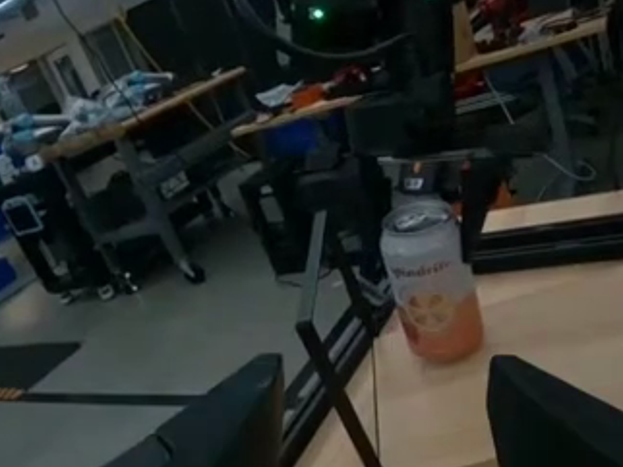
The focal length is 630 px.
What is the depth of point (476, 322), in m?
0.505
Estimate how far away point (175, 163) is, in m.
3.760
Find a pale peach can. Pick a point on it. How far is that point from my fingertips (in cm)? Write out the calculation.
Where the fingertips would meet: at (393, 386), depth ≈ 11.0 cm
Pale peach can: at (428, 270), depth ≈ 47.0 cm
Forward = object depth - fingertip depth = 47.0 - 11.0 = 36.0 cm
Right of the fingertips ≈ 6.0 cm
Down from the fingertips ≈ -2.4 cm
Straight-line distance = √(forward² + right² + down²) = √(36.0² + 6.0² + (-2.4)²) = 36.6 cm
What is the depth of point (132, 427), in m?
2.550
